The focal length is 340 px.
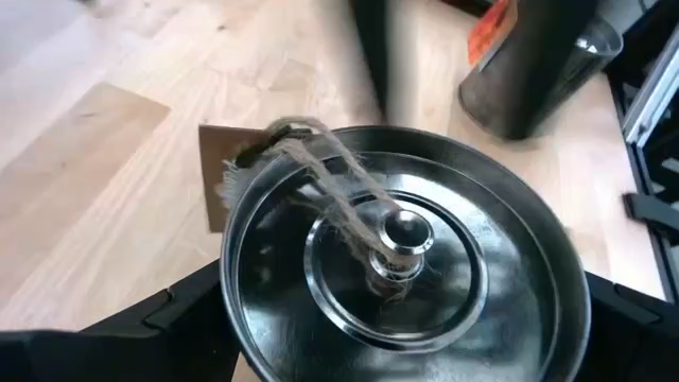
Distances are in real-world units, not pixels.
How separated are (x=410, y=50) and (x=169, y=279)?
28.1cm

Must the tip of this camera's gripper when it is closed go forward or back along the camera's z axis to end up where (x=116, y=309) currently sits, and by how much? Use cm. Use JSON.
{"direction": "forward", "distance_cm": 4.8}

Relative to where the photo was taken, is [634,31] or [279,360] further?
[634,31]

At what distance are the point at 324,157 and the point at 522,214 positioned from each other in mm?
56

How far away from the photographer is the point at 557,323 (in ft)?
0.25

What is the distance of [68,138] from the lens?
194 millimetres

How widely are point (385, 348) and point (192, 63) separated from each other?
246mm

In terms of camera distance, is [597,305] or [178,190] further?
[178,190]

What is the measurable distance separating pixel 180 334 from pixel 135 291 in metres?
0.12

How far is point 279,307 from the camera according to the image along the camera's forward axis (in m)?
0.08

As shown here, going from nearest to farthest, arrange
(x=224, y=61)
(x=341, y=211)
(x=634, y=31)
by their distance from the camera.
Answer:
(x=341, y=211) → (x=224, y=61) → (x=634, y=31)

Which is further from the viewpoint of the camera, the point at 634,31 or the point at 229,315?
the point at 634,31

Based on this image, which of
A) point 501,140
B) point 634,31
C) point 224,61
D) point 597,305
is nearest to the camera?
point 597,305

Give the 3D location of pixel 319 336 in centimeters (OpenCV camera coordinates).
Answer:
(-0.5, 3.1, 7.4)

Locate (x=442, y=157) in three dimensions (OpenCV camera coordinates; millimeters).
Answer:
(29, -11, 100)

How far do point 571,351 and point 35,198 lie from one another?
0.757 ft

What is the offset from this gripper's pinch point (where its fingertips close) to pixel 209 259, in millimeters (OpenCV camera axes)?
(-80, 15, 71)

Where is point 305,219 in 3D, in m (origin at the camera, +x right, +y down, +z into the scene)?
(-0.010, 0.006, 0.090)

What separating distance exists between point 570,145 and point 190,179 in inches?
12.66

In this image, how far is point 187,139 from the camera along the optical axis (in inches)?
8.41

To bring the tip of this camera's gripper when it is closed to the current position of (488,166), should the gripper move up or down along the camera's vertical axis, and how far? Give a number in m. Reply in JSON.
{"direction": "up", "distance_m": 0.027}

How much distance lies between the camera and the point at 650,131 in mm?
345

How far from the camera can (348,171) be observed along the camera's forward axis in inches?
3.81

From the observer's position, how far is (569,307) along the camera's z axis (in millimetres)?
74

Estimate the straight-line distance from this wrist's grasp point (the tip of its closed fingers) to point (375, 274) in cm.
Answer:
2.9

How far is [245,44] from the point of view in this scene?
272mm

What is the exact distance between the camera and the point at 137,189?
19.0 centimetres
